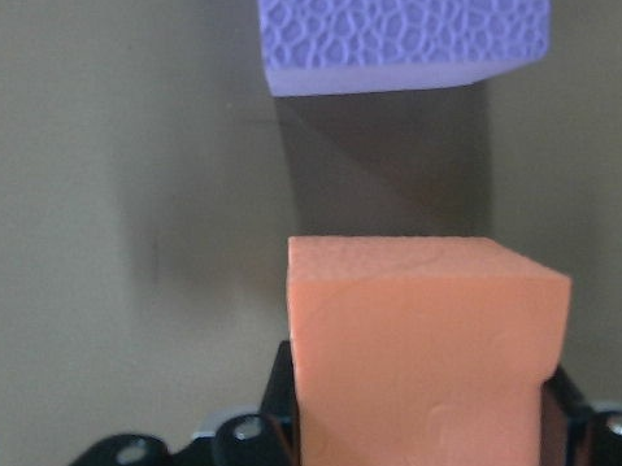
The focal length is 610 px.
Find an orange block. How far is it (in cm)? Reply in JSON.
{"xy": [427, 336], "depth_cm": 12.6}
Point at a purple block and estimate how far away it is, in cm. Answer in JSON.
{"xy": [378, 1], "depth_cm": 11.8}
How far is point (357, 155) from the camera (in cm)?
18.7
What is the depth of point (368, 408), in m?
0.13
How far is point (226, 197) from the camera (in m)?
0.18
